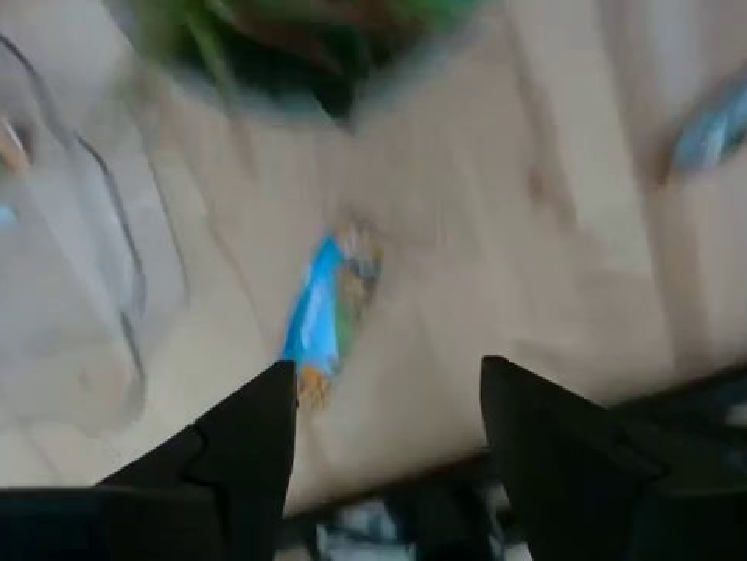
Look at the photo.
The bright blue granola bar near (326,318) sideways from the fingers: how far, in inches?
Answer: 0.7 in to the left
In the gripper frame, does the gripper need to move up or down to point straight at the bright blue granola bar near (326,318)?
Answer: Down
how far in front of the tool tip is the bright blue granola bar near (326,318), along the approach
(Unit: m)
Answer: Roughly 0.191 m
